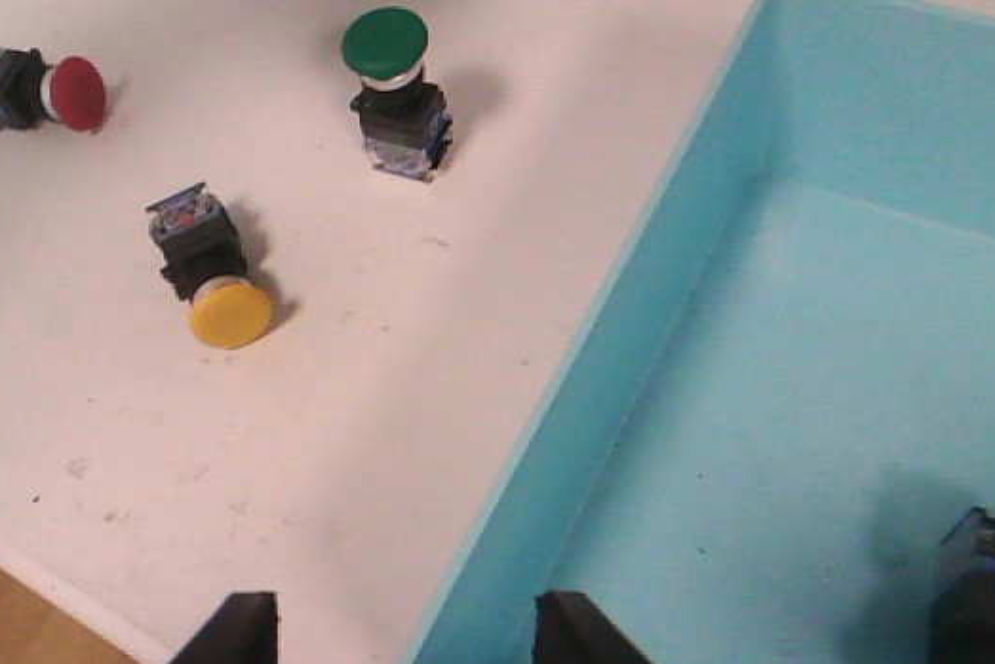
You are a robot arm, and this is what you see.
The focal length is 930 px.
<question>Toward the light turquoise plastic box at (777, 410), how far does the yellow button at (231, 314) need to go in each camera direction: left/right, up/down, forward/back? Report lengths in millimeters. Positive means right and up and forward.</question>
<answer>227, -44, -47</answer>
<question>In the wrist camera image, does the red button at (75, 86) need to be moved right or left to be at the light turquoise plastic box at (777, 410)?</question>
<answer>right</answer>
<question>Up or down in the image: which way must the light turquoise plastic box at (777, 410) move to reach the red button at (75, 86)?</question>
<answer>up</answer>
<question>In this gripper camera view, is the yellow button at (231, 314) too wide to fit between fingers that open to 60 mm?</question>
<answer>nope</answer>
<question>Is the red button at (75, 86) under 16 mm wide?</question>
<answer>nope</answer>
